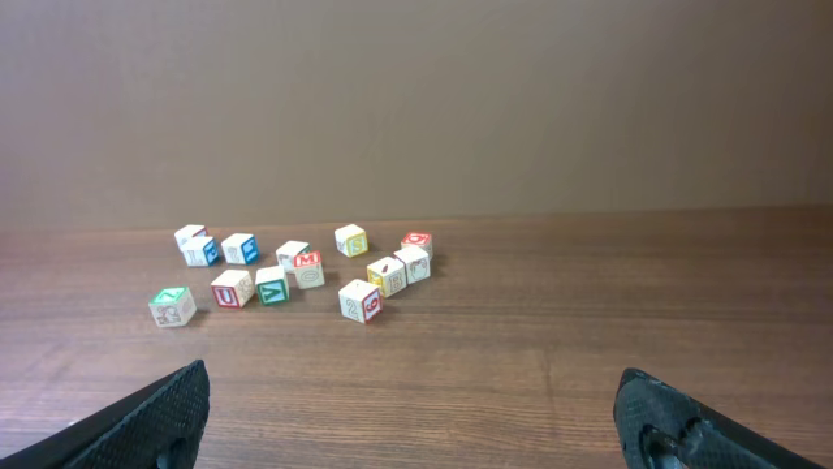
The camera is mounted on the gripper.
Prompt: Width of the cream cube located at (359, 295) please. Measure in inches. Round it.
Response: roughly 2 inches

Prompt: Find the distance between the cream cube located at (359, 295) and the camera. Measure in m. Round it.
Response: 0.42 meters or so.

